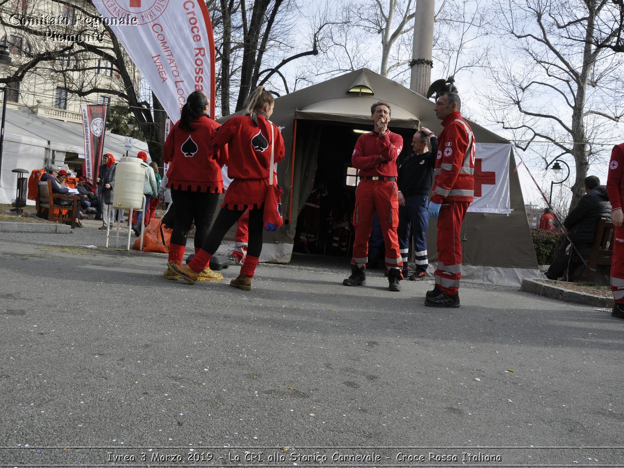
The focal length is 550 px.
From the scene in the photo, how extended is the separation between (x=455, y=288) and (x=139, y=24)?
5.41m

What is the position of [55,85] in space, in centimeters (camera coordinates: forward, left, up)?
(1971, 927, 536)

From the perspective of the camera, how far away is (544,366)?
3652 mm

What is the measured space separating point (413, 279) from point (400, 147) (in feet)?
8.00

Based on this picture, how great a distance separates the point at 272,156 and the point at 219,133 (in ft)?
1.88

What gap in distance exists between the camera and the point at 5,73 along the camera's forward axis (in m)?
20.0

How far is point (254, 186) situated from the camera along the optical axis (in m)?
5.38

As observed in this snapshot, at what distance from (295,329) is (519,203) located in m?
6.30

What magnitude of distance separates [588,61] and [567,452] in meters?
23.6

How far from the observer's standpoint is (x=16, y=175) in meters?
19.9

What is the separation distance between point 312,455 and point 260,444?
20 cm

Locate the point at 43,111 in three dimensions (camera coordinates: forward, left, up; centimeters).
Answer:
(4485, 2207, 1006)

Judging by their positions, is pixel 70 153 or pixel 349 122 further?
pixel 70 153

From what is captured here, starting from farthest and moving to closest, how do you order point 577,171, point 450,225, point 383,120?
point 577,171
point 383,120
point 450,225

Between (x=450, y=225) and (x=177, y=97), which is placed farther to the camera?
(x=177, y=97)

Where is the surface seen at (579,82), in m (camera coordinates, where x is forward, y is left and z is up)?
(23.80, -11.51, 6.53)

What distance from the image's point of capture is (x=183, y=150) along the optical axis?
5.73 metres

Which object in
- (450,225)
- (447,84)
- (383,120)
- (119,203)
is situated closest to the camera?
(450,225)

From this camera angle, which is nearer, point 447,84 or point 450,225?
point 450,225

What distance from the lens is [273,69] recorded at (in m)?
23.1

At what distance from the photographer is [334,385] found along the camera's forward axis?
2828 millimetres

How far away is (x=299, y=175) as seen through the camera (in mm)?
9529

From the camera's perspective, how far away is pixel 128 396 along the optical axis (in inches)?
94.3
